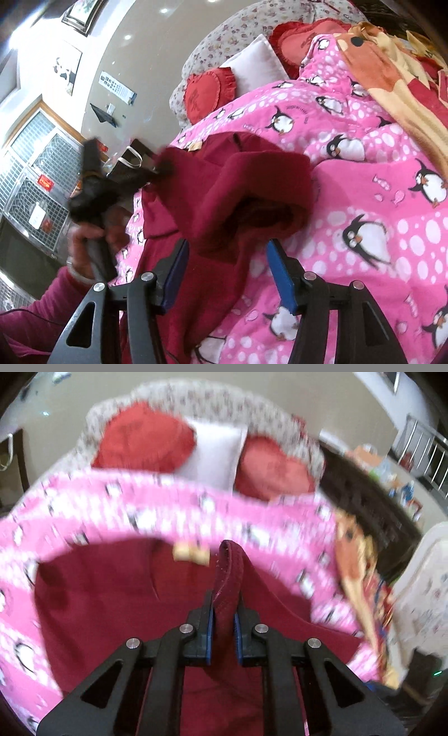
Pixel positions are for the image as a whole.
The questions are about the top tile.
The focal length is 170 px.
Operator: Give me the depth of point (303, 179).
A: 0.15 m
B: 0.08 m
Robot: A
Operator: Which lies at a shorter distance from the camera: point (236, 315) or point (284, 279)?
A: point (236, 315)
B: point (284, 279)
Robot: B
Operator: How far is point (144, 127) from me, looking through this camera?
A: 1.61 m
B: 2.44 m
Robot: A
